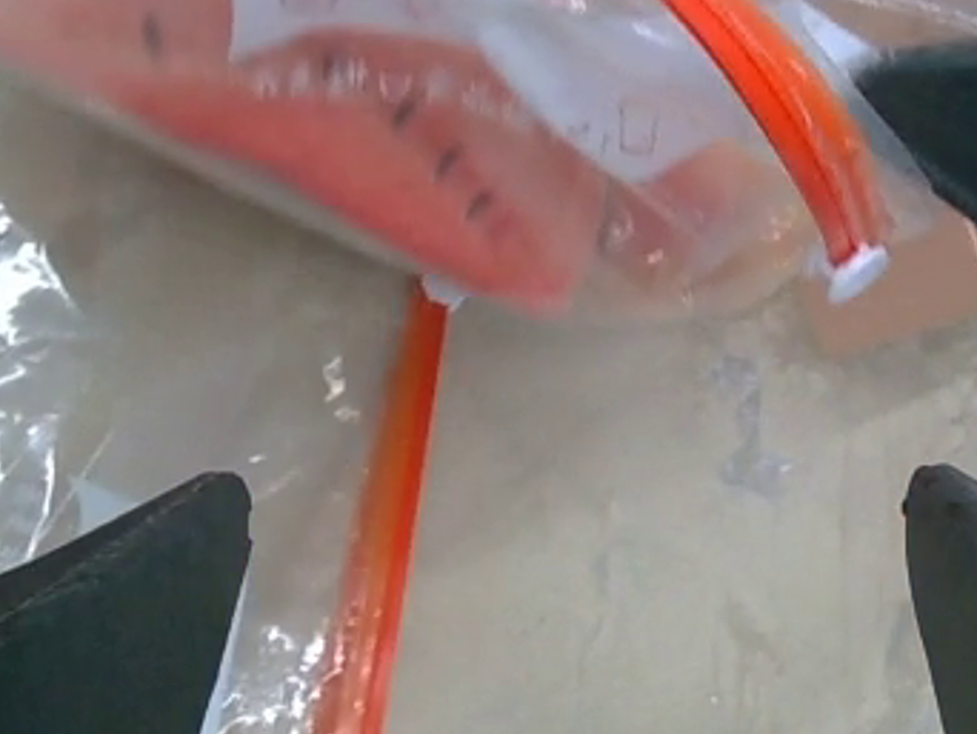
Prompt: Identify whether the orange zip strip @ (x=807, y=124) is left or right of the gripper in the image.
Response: right

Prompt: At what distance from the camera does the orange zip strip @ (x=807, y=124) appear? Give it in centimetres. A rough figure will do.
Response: 18 cm

